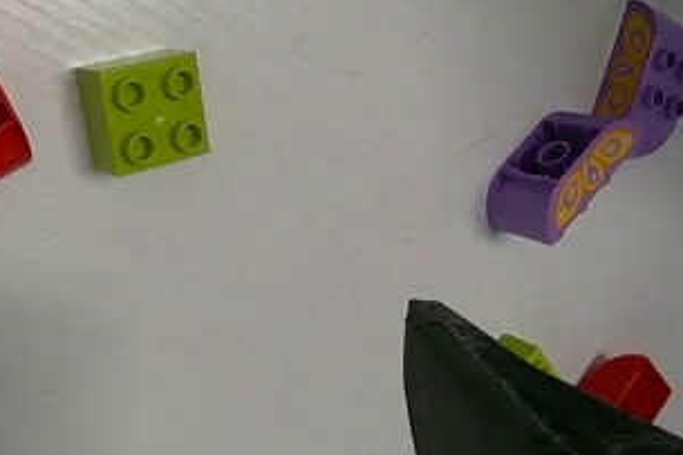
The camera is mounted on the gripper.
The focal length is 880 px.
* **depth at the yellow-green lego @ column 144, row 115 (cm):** 26
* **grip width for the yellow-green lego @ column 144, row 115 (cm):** 4
